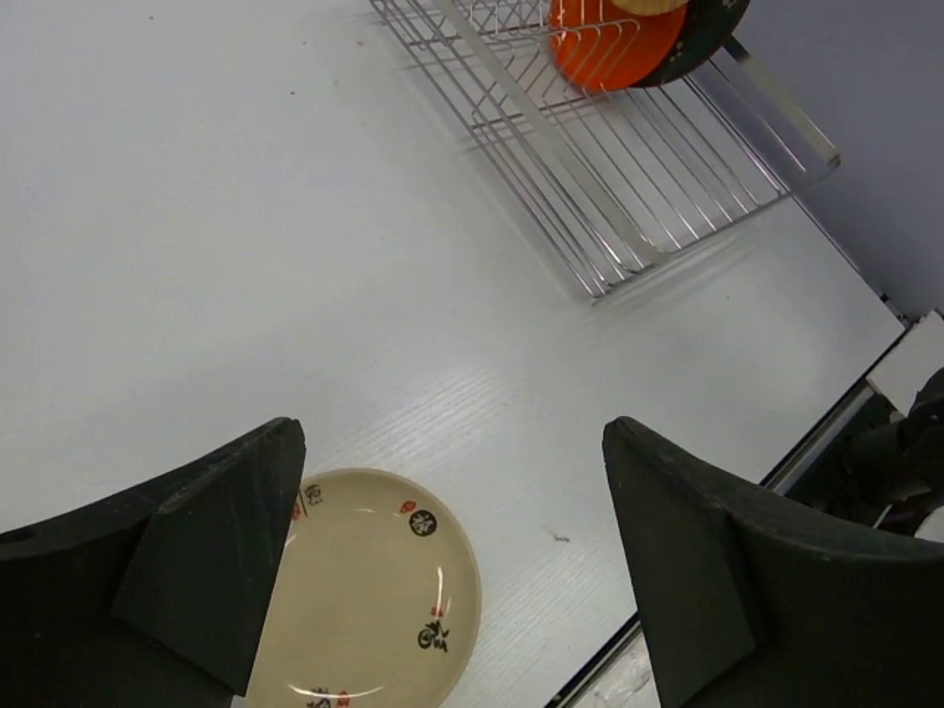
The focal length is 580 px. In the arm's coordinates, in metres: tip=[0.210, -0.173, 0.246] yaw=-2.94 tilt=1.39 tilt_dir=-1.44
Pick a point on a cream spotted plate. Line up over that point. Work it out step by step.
Cream spotted plate: pixel (372, 620)
Spot straight below the gripper: (340, 563)
Offset right in the picture: about 0.023 m
Offset up in the picture: about -0.031 m
Picture right, in the arm's axes = (cos(yaw), sin(yaw)) = (cos(-2.94), sin(-2.94)) = (-0.980, -0.200)
Picture up, in the arm's axes = (-sin(yaw), cos(yaw)) = (0.200, -0.980)
Move = offset right * picture right + offset up * picture up = 0.023 * (-0.980, -0.200) + (-0.031) * (0.200, -0.980) = (-0.029, 0.026) m
Goal = tip + move = (0.210, -0.173) + (-0.029, 0.026) = (0.181, -0.147) m
Length of the move = sqrt((-0.029)^2 + 0.026^2) = 0.039 m
Lined up already (within 0.02 m)? 0.039 >= 0.02, so no
